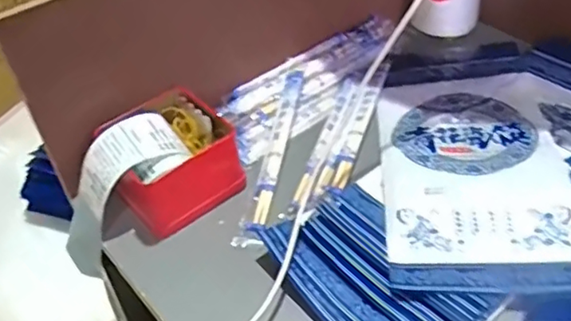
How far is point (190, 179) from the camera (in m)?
0.499
